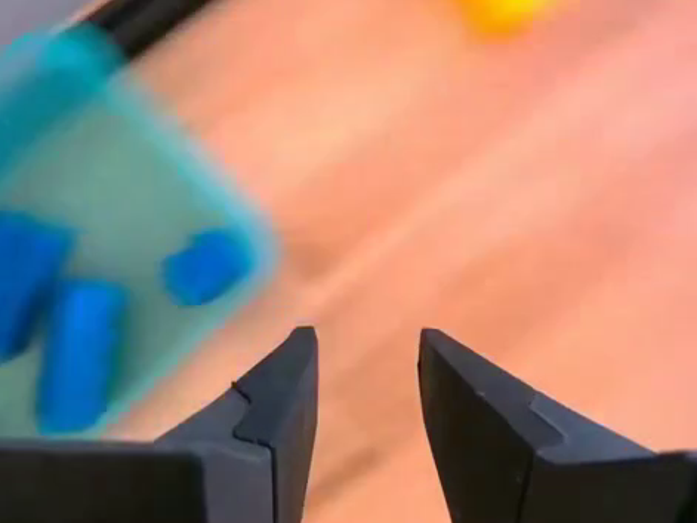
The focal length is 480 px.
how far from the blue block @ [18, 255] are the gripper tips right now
0.18 m

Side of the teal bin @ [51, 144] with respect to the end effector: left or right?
Left

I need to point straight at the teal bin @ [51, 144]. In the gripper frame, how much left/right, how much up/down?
Left 0.15 m / up 0.03 m

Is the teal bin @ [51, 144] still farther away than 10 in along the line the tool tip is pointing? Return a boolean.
False

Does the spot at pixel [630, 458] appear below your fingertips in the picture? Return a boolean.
True

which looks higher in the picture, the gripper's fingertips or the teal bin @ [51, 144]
The teal bin @ [51, 144]

